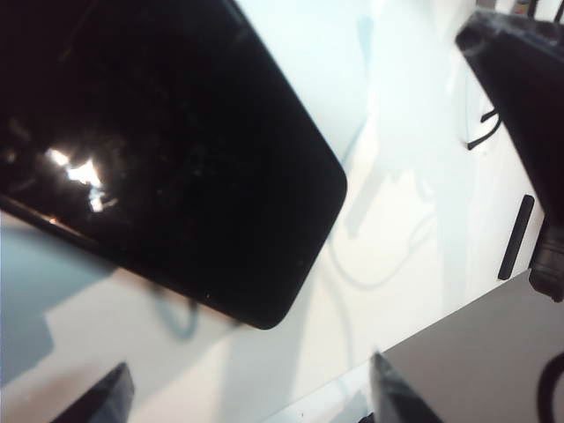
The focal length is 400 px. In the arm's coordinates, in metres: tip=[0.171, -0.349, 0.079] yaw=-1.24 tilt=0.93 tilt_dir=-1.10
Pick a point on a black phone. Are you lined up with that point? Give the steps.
Black phone: at (161, 145)
Where the gripper would land if it went straight down: (125, 294)
Gap right in the picture ≈ 0.011 m
Gap up in the picture ≈ 0.047 m
Picture right, in the arm's axes = (cos(yaw), sin(yaw)) = (cos(-1.24), sin(-1.24)) = (0.325, -0.946)
Picture up, in the arm's axes = (-sin(yaw), cos(yaw)) = (0.946, 0.325)
Move = gap right * picture right + gap up * picture up = 0.011 * (0.325, -0.946) + 0.047 * (0.946, 0.325) = (0.048, 0.005) m
Goal = tip + move = (0.171, -0.349) + (0.048, 0.005) = (0.219, -0.344) m
Distance to move = sqrt(0.048^2 + 0.005^2) = 0.048 m
Lined up (within 0.02 m)? 0.048 >= 0.02, so no
